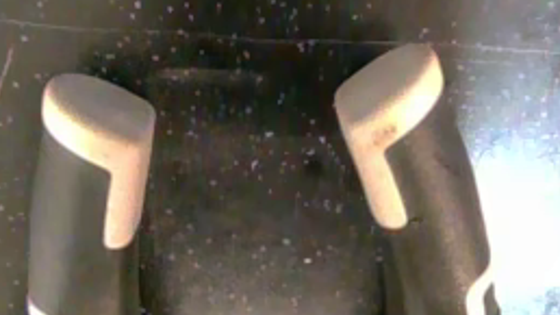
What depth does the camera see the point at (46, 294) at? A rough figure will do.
I'd say 4 inches.
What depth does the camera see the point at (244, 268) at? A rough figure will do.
I'd say 4 inches.
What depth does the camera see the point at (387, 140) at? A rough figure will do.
I'd say 3 inches.
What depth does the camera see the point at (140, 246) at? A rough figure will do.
I'd say 4 inches.
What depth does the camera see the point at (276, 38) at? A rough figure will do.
I'd say 4 inches.
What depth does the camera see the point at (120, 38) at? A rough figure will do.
I'd say 4 inches.
